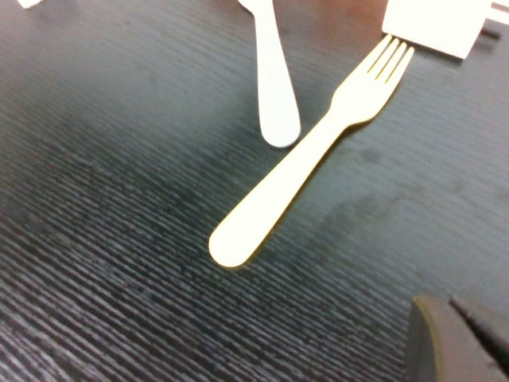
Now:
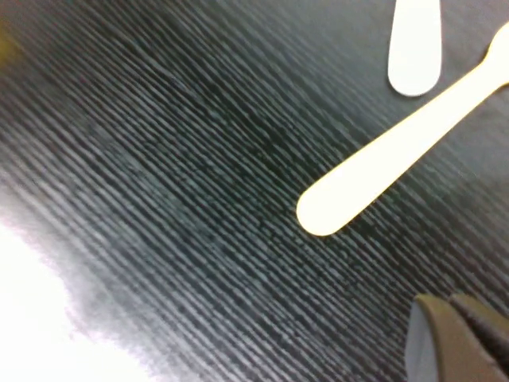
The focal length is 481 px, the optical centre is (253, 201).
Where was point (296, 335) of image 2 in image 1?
[227, 361]
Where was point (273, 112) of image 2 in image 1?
[180, 177]
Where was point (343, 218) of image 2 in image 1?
[250, 249]
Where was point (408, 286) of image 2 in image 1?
[313, 295]
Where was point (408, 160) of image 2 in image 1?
[291, 194]
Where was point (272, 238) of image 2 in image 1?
[193, 279]
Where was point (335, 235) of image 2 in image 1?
[246, 266]
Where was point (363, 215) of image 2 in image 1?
[265, 244]
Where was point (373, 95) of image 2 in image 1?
[256, 151]
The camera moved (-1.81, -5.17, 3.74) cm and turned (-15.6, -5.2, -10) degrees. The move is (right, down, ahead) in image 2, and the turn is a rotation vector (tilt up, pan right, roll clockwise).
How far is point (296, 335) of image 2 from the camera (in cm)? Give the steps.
Same point in image 1: (227, 361)
Lens distortion: small
Without the rotation = (227, 361) rotated by (15.6, 5.2, 10) degrees = (256, 222)
Shift in y = 222 - 335 = -113 px
Pixels from centre = 222 - 201 = 21 px
Depth = (focal length · move down - pixels from centre · move ahead) / shift = (481 · (-5.17) - 21 · 3.74) / (-113) = (-2486.77 - 78.54) / (-113) = -2565.31 / (-113) = 22.7 cm
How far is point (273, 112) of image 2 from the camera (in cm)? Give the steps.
Same point in image 1: (180, 177)
Lens distortion: small
Without the rotation = (180, 177) rotated by (15.6, 5.2, 10) degrees = (239, 33)
Shift in y = 33 - 112 = -79 px
Pixels from centre = 33 - 201 = -168 px
Depth = (focal length · move down - pixels from centre · move ahead) / shift = (481 · (-5.17) - (-168) · 3.74) / (-79) = (-2486.77 - (-628.32)) / (-79) = -1858.45 / (-79) = 23.5 cm
